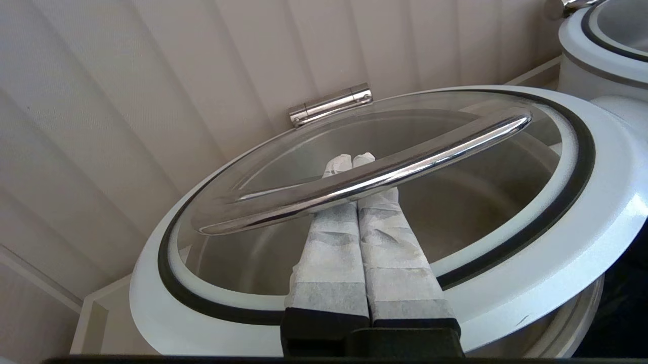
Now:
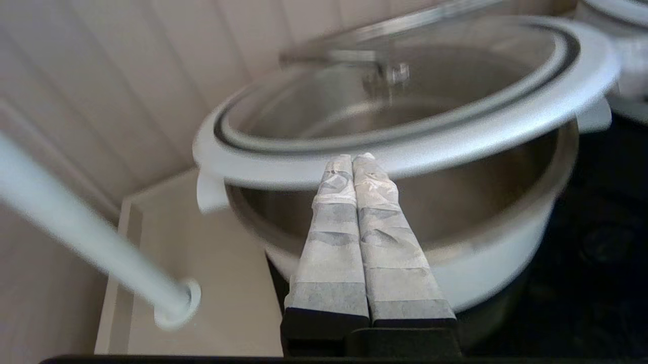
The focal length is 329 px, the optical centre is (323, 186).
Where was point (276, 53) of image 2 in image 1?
[248, 127]
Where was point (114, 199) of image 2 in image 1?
[75, 297]
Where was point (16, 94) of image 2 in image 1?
out of view
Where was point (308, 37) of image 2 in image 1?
[281, 108]
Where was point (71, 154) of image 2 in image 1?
[22, 254]
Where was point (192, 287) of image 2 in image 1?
out of view
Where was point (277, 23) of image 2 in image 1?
[247, 96]
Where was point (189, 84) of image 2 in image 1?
[154, 167]
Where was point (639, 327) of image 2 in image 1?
out of view
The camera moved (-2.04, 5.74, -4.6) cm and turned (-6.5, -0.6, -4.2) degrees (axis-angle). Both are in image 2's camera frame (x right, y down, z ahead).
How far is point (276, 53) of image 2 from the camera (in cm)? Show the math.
In image 1: (248, 127)
Lens distortion: small
With the camera's turn undone = (248, 127) rotated by (6.5, 0.6, 4.2) degrees = (256, 82)
Disparity in y = 82 − 53 = 29 px
Pixels from centre = 82 − 186 = -104 px
Depth = (focal length × move down − pixels from centre × move ahead) ÷ disparity = (329 × 5.74 − (-104) × (-4.6)) ÷ 29 = (1888.46 − 478.4) ÷ 29 = 1410.06 ÷ 29 = 48.6 cm
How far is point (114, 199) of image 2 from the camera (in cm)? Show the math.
In image 1: (75, 297)
Lens distortion: small
With the camera's turn undone = (75, 297) rotated by (6.5, 0.6, 4.2) degrees = (81, 239)
Disparity in y = 239 − 199 = 40 px
Pixels from centre = 239 − 186 = 53 px
Depth = (focal length × move down − pixels from centre × move ahead) ÷ disparity = (329 × 5.74 − 53 × (-4.6)) ÷ 40 = (1888.46 − (-243.8)) ÷ 40 = 2132.26 ÷ 40 = 53.3 cm
